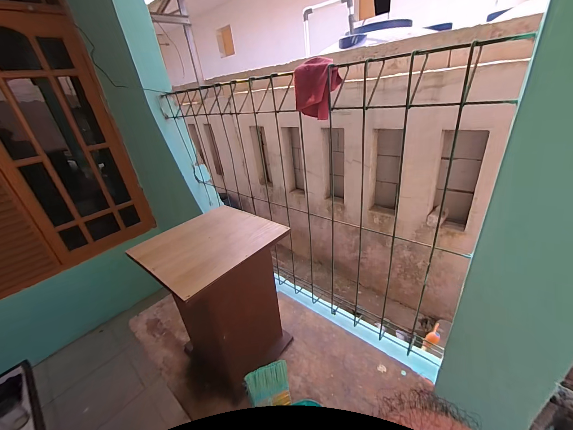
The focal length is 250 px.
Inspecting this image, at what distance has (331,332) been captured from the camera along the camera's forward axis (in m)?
0.899

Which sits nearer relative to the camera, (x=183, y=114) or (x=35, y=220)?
(x=183, y=114)

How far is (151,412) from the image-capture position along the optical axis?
1728 mm

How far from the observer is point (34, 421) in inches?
37.65

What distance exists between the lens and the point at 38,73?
1635 millimetres

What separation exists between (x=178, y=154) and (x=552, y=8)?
4.526 feet

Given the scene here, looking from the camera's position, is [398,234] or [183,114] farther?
[398,234]

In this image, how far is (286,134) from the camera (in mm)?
2218

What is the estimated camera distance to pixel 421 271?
6.120 ft

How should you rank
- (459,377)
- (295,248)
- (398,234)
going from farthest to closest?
1. (295,248)
2. (398,234)
3. (459,377)

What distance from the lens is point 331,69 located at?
25.12 inches

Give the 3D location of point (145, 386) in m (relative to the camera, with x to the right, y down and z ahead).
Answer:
(-0.972, 1.183, 1.699)

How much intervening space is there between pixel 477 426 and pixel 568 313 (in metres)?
0.385

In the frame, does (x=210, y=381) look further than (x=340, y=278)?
No

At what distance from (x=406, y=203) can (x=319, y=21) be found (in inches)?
64.95

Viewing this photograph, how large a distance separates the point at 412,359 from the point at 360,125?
140.0 cm

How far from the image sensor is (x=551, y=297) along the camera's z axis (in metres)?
0.468

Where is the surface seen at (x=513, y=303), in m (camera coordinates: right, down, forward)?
(0.471, 0.185, 0.512)

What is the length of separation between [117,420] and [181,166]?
5.422 feet

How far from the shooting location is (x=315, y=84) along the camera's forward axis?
0.667 metres

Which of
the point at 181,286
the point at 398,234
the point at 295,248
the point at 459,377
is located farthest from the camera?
the point at 295,248

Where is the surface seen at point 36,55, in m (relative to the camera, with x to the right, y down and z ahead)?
(-1.673, -1.071, 1.656)

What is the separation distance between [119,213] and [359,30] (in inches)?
99.47
